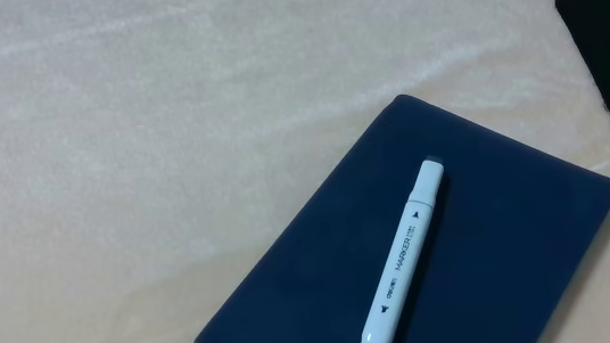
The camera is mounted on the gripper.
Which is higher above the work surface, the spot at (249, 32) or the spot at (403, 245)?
the spot at (403, 245)
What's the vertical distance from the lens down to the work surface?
13.3 inches
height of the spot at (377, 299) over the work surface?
0.8 inches
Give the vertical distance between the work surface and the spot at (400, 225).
0.9 inches
